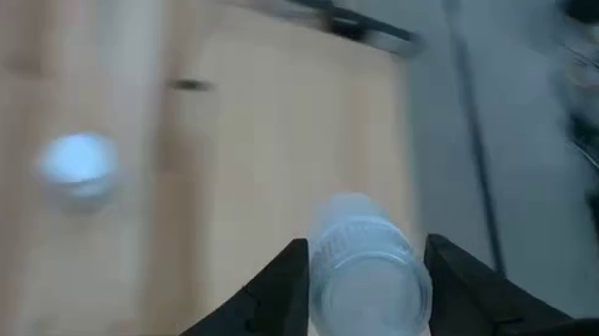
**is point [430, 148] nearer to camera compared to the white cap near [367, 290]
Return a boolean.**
False

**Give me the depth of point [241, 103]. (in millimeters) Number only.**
319

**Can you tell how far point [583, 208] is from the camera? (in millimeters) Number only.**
2231

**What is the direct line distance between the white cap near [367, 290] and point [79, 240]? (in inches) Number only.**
14.0

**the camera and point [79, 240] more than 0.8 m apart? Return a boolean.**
False

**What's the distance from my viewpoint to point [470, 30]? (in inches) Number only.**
88.9

